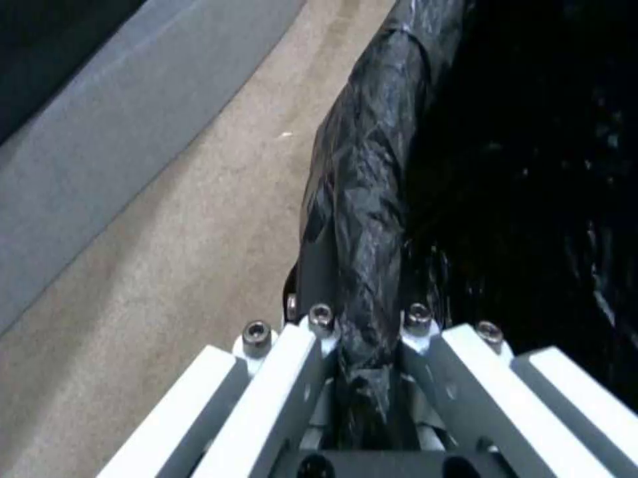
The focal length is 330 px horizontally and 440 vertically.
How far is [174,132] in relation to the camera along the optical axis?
1.764ft

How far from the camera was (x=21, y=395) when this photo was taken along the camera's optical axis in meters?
0.40

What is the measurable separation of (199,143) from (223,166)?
2.46 inches

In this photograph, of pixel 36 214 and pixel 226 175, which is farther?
pixel 226 175

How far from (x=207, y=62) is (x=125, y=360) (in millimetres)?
367

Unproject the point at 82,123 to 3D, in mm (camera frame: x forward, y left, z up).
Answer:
(392, 289, 107)

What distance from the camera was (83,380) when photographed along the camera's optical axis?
41.4 centimetres

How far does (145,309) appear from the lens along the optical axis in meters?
0.46

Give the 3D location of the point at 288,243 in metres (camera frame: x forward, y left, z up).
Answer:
(0.520, 0.049, -0.005)

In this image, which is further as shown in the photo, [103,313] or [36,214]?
[103,313]

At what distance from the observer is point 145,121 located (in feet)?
1.56

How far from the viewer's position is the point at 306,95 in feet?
2.19

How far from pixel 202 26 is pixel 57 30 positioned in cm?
20.6

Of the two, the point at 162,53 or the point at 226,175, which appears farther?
the point at 226,175

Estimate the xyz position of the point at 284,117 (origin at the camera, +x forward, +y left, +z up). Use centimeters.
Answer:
(63.7, 6.6, 18.1)

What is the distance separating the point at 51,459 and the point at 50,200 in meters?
0.23

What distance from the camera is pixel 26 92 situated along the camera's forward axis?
0.33 metres

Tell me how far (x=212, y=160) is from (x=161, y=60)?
15.0 cm

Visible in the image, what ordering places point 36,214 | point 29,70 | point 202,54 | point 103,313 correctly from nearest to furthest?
point 29,70 < point 36,214 < point 103,313 < point 202,54

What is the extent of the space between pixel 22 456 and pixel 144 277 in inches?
7.86

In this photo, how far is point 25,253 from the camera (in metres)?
0.40

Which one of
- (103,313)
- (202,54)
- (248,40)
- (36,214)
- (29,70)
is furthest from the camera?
(248,40)

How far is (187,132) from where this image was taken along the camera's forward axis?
1.851ft
